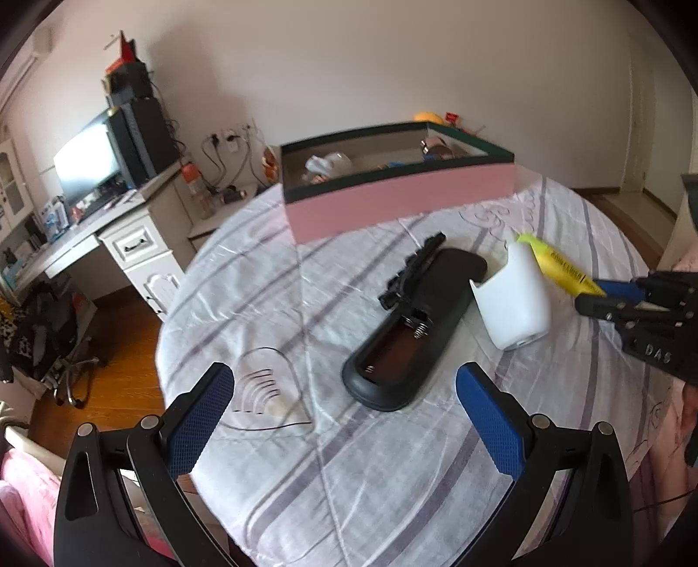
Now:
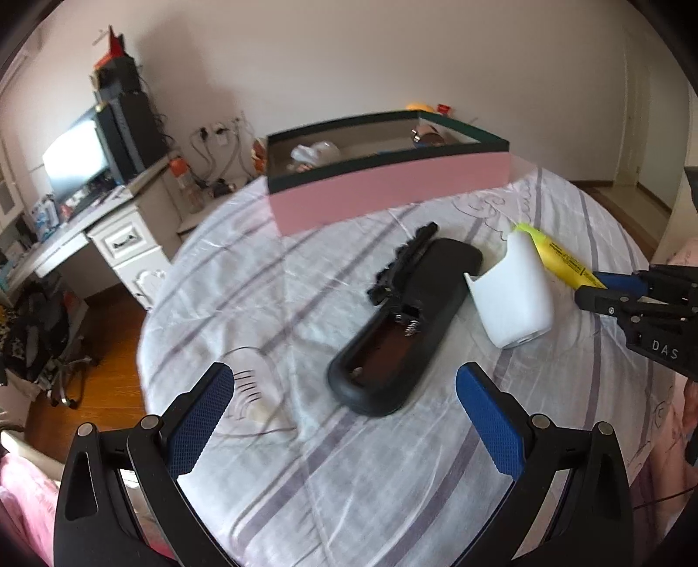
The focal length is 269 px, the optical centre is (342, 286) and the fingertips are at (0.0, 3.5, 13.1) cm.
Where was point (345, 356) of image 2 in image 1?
[358, 356]
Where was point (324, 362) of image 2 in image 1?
[340, 362]
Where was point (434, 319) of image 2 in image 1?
[440, 323]
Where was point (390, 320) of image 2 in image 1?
[401, 324]
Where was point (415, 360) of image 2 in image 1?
[423, 360]
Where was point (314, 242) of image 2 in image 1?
[328, 250]
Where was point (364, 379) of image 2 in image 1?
[377, 377]
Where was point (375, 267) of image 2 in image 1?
[387, 274]
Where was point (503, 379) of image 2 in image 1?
[504, 379]
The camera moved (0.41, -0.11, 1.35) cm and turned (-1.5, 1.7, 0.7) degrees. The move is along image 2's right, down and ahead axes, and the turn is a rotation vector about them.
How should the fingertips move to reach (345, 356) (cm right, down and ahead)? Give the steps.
In image 1: (358, 356)
Lens distortion: small
Corrected for the turn = (358, 356) rotated by (1.5, -1.7, -0.7) degrees = (351, 348)
Parallax in y = 348 - 356 = -8 px, too small to triangulate
Depth ≈ 13.7 cm
Right of the camera = (x - centre x) × depth / focal length = (345 - 342) × 13.7 / 269 = 0.2 cm
Down from the camera = (y - centre y) × depth / focal length = (356 - 286) × 13.7 / 269 = 3.6 cm
Offset = (right, down, depth) - fingertips = (0.2, 3.6, 13.7) - (0.0, 3.5, 13.1) = (0.2, 0.1, 0.6) cm
Between the fingers? maybe
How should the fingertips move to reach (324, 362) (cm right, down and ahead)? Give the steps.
In image 1: (340, 362)
Lens distortion: small
Corrected for the turn = (340, 362) rotated by (1.5, -1.7, -0.7) degrees = (333, 355)
Parallax in x = 333 - 324 = 9 px, too small to triangulate
Depth ≈ 14.9 cm
Right of the camera = (x - centre x) × depth / focal length = (324 - 342) × 14.9 / 269 = -1.0 cm
Down from the camera = (y - centre y) × depth / focal length = (362 - 286) × 14.9 / 269 = 4.2 cm
Offset = (right, down, depth) - fingertips = (-1.0, 4.2, 14.9) - (0.0, 3.5, 13.1) = (-1.0, 0.7, 1.8) cm
Between the fingers? no
